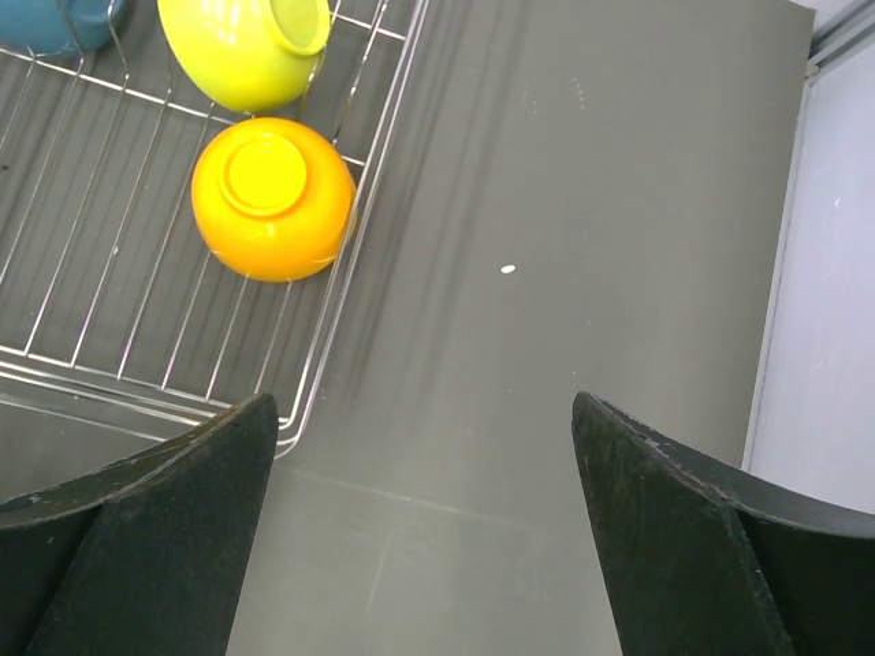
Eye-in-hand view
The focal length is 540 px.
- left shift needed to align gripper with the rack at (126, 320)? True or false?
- true
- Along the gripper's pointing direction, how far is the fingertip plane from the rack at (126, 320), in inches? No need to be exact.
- 7 inches
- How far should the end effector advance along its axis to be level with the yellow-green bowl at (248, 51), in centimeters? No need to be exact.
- 25 centimeters
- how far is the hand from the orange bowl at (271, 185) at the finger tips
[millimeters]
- 230 millimeters
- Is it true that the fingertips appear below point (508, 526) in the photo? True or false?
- false
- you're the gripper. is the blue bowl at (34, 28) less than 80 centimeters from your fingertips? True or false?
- true
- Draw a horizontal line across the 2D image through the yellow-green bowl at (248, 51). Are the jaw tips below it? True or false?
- true
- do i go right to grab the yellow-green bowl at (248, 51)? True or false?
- false
